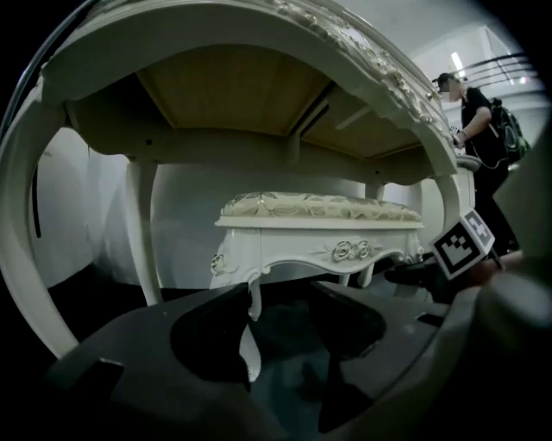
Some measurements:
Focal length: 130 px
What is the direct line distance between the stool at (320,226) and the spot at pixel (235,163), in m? 0.301 meters
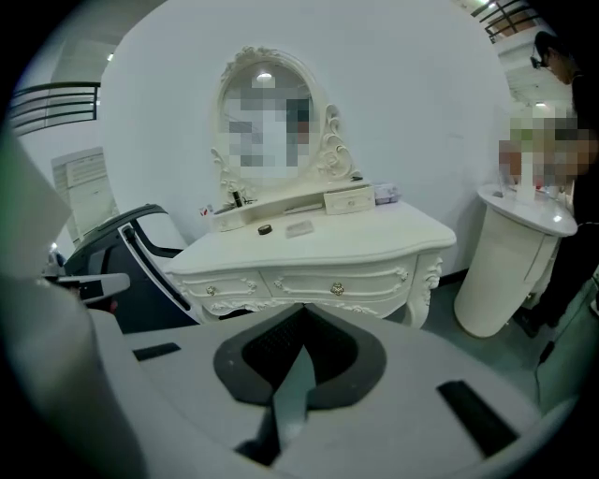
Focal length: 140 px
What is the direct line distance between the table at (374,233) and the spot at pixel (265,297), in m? 0.363 meters
